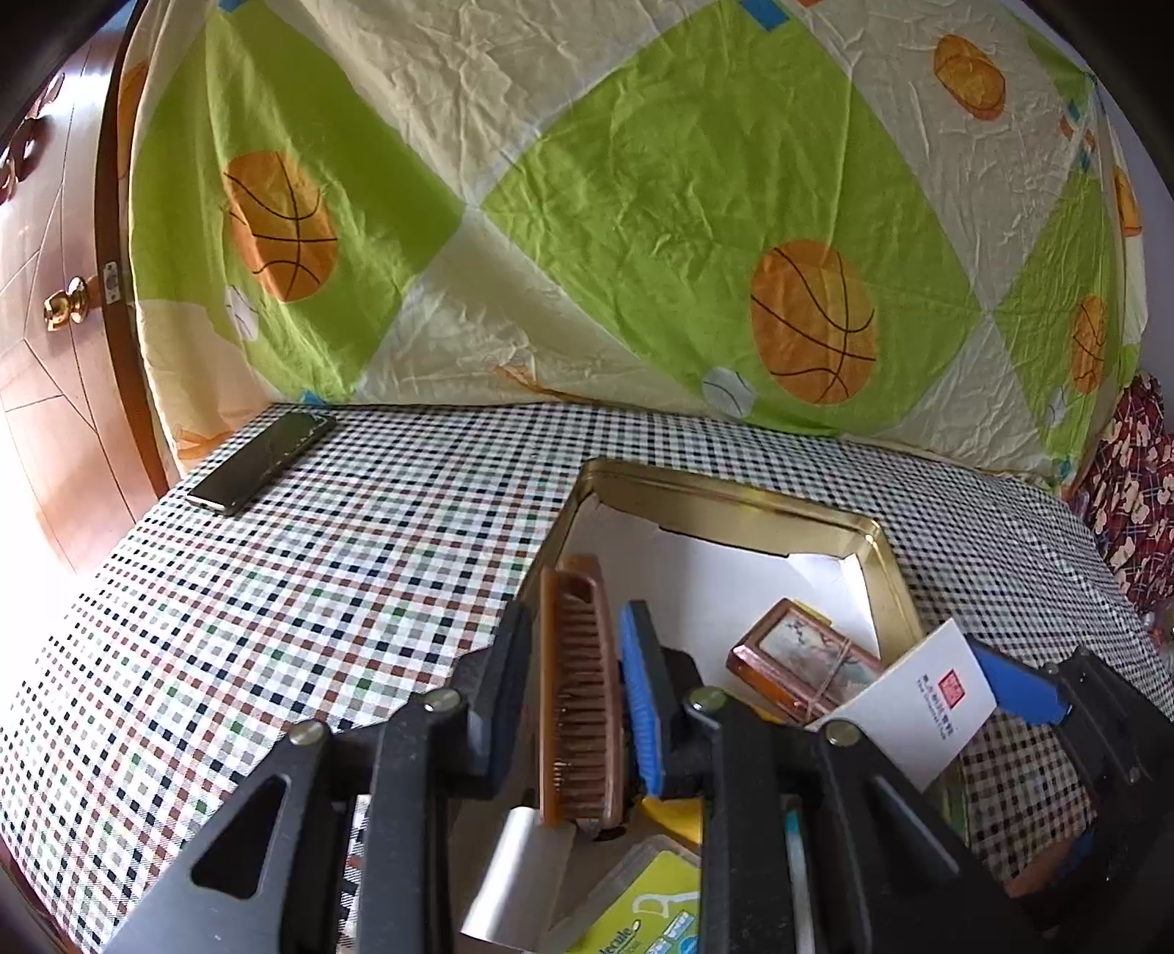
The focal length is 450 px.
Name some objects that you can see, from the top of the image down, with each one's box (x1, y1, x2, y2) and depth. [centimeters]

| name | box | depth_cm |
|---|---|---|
| black smartphone | [187, 411, 336, 515] | 29.6 |
| brown playing card box | [726, 599, 884, 724] | 15.7 |

